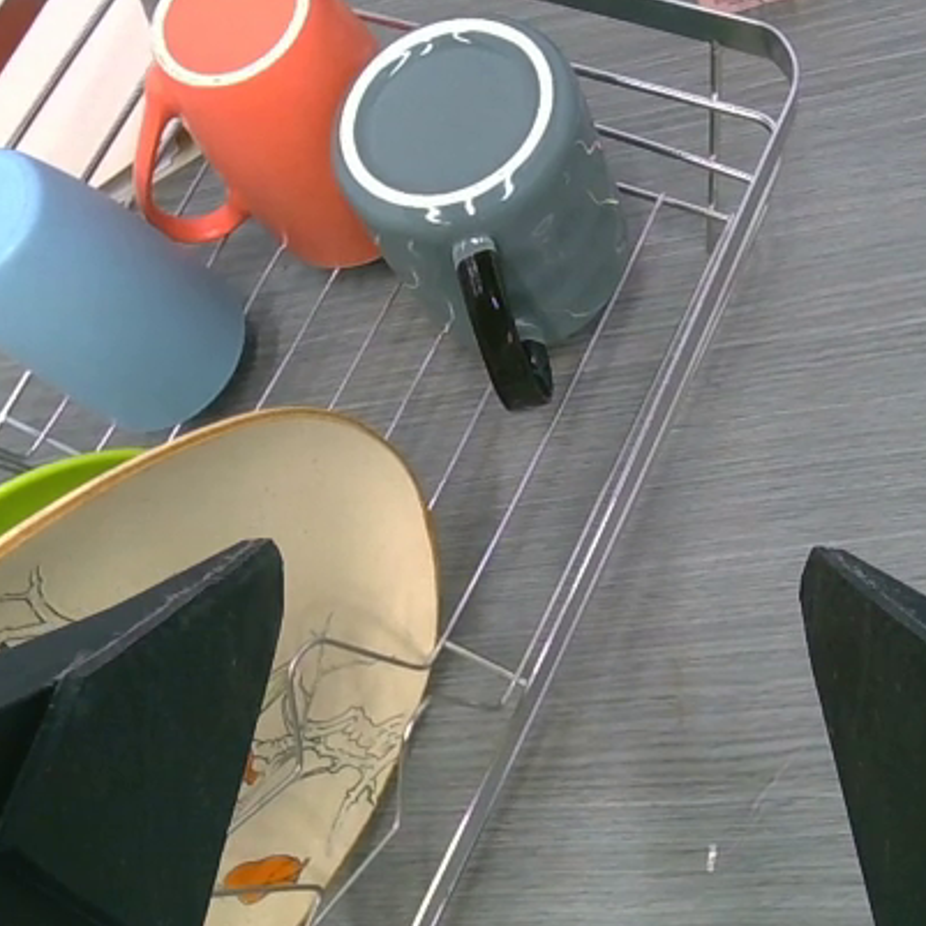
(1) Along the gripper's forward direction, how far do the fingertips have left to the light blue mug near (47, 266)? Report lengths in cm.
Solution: approximately 15.2 centimeters
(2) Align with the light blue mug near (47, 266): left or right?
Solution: left
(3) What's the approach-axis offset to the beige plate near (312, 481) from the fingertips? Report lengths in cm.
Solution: approximately 7.3 centimeters
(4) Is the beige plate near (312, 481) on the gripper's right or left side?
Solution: left
